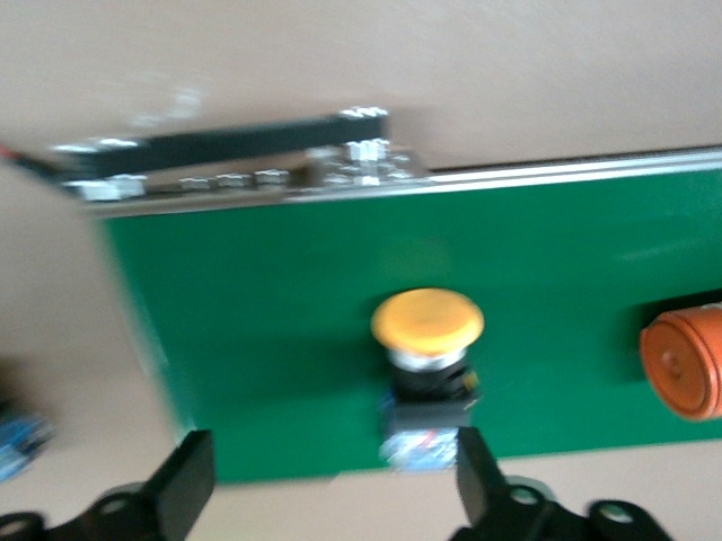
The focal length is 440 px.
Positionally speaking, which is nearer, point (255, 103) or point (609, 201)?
point (609, 201)

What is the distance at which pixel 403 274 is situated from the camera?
181mm

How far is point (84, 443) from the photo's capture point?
0.311 metres

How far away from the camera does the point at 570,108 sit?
0.726 feet

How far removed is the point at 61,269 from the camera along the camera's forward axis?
250 mm

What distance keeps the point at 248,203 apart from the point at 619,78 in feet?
0.630

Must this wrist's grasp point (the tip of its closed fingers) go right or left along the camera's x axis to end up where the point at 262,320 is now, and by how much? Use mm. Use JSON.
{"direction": "left", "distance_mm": 34}

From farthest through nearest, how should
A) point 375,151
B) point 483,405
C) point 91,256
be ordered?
point 91,256 → point 483,405 → point 375,151

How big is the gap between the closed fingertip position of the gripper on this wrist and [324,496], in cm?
21.7

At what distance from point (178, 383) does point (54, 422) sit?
0.167m

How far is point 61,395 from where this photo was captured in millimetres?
291

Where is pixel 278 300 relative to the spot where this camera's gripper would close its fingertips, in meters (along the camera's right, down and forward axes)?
(-0.026, -0.052, 0.021)

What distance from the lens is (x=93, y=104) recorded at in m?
0.212

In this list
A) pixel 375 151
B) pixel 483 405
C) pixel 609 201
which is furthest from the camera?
pixel 483 405

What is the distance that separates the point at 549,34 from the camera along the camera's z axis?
0.676 ft

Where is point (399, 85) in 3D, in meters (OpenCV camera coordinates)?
(0.017, -0.093, 0.213)

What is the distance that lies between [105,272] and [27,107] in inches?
3.57

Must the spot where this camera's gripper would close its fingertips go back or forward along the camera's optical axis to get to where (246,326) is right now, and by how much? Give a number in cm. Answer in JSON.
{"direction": "forward", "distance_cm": 2.7}

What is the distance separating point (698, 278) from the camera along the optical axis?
187 mm

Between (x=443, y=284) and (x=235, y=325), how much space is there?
0.092 meters

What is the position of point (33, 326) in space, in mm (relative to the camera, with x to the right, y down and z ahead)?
(-204, 31, 266)

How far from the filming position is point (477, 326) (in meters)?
0.190

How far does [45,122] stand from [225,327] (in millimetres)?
140

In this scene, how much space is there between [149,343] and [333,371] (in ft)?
0.277

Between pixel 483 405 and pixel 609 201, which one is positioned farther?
pixel 483 405

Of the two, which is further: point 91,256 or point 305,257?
point 91,256

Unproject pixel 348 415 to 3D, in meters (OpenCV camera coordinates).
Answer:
(-0.008, 0.068, 0.213)
